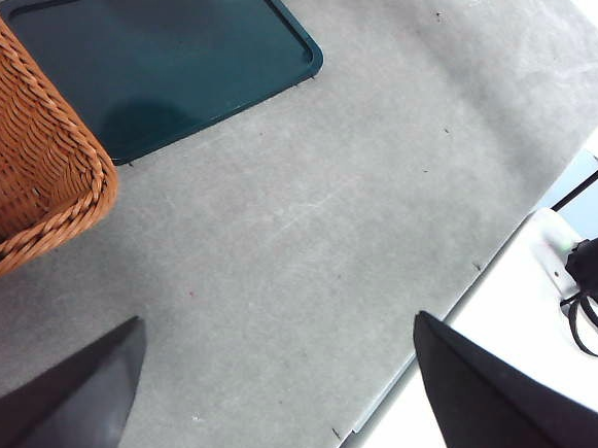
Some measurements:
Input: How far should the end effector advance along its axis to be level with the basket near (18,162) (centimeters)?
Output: About 20.0 centimeters along the axis.
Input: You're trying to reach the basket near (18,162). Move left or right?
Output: Left, as far as I can tell.
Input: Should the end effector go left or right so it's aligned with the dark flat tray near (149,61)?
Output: Left.
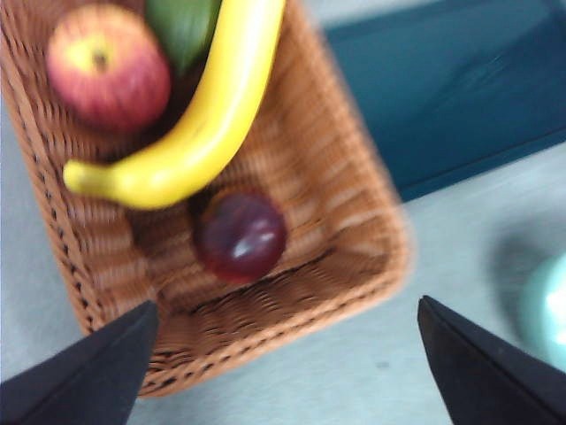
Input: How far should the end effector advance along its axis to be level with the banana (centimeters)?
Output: About 15.8 centimeters along the axis.
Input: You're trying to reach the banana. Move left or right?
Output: Left, as far as I can tell.
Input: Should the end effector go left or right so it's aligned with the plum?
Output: Left.
